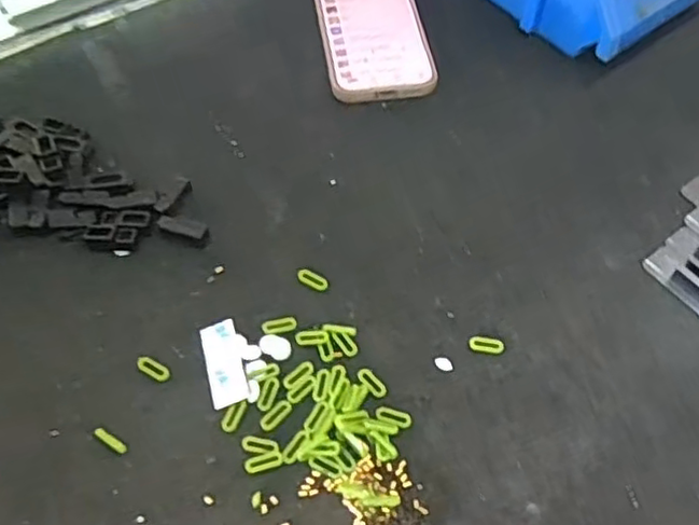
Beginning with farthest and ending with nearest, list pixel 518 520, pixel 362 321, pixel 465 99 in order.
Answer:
pixel 465 99
pixel 362 321
pixel 518 520

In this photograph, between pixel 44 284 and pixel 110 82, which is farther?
pixel 110 82

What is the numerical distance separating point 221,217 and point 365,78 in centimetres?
15.3

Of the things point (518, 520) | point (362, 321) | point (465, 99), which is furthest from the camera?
point (465, 99)

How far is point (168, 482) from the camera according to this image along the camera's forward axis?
1.136 ft

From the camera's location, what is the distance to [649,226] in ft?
1.406

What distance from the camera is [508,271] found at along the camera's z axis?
16.17 inches

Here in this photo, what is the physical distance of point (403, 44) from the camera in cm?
51.5

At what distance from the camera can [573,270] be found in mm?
408

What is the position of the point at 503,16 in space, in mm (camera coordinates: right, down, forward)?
(125, -199, 548)

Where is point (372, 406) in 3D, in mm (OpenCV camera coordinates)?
(13, 79, 366)

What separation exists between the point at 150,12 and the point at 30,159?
172 millimetres

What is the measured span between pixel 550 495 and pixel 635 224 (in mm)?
191

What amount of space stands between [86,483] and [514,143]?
33.8 centimetres

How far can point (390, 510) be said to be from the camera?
0.333 meters

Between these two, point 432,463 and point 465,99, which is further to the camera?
point 465,99

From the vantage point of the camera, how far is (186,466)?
35.1 centimetres

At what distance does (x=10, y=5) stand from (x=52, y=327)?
0.941 ft

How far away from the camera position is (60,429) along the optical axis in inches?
14.28

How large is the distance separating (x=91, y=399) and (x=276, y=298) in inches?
4.53

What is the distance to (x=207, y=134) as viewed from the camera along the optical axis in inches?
18.84

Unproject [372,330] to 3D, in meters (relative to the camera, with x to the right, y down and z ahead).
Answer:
(0.013, 0.040, 0.392)
